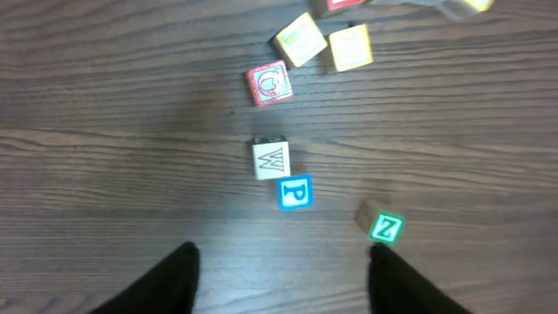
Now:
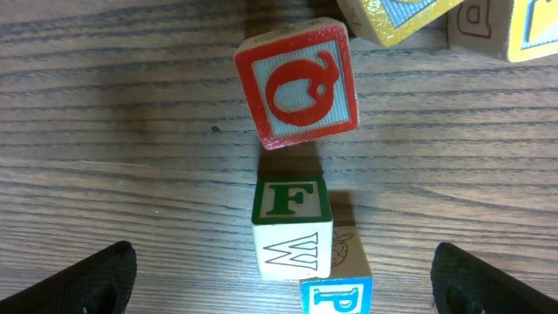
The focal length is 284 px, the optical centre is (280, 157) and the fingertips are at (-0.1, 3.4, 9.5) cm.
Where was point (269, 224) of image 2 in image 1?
[260, 144]
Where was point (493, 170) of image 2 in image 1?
[362, 128]
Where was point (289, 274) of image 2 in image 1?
[271, 175]
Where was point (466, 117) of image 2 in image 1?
[341, 102]
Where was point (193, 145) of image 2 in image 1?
[220, 121]
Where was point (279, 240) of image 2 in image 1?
[265, 153]
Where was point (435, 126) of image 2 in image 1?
[329, 107]
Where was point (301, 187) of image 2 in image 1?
[273, 136]
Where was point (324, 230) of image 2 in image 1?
[285, 146]
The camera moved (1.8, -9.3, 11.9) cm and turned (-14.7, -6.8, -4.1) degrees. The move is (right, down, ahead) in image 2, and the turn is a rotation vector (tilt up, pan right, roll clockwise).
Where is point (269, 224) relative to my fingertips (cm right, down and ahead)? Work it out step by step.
In image 1: (260, 144)
Lens distortion: small
With the camera's turn undone = (260, 144) rotated by (14.7, 6.8, 4.1) degrees = (297, 68)
Disparity in y = 68 − 224 = -156 px
Pixels from centre = 68 − 157 = -89 px
Depth = (focal length × move down − pixels from centre × move ahead) ÷ disparity = (284 × (-9.3) − (-89) × 11.9) ÷ (-156) = (-2641.2 − (-1059.1)) ÷ (-156) = -1582.1 ÷ (-156) = 10.1 cm
Right of the camera = (x − centre x) × depth ÷ focal length = (269 − 280) × 10.1 ÷ 284 = -0.4 cm
Down from the camera = (y − centre y) × depth ÷ focal length = (224 − 157) × 10.1 ÷ 284 = 2.4 cm
Offset = (right, down, depth) − fingertips = (-0.4, 2.4, 10.1) − (-0.1, 3.4, 9.5) = (-0.3, -1.0, 0.6) cm
Between the fingers? maybe
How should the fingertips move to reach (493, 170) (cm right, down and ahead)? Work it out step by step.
In image 1: (362, 128)
Lens distortion: small
With the camera's turn undone = (362, 128) rotated by (14.7, 6.8, 4.1) degrees = (411, 56)
Disparity in y = 56 − 170 = -114 px
Pixels from centre = 56 − 157 = -101 px
Depth = (focal length × move down − pixels from centre × move ahead) ÷ disparity = (284 × (-9.3) − (-101) × 11.9) ÷ (-114) = (-2641.2 − (-1201.9)) ÷ (-114) = -1439.3 ÷ (-114) = 12.6 cm
Right of the camera ≈ 9.6 cm
Down from the camera ≈ 0.6 cm
Offset = (right, down, depth) − fingertips = (9.6, 0.6, 12.6) − (-0.1, 3.4, 9.5) = (9.7, -2.8, 3.1) cm
Between the fingers? no
